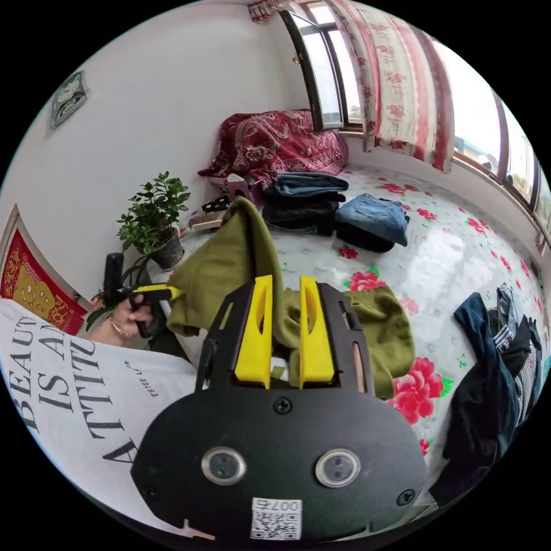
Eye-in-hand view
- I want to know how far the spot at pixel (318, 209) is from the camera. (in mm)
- about 746 mm
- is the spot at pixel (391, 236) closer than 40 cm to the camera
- no
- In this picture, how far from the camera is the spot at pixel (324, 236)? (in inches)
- about 31 in
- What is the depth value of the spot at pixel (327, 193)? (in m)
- about 0.71 m
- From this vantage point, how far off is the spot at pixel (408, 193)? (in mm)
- about 950 mm
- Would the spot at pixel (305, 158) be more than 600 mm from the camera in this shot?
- yes
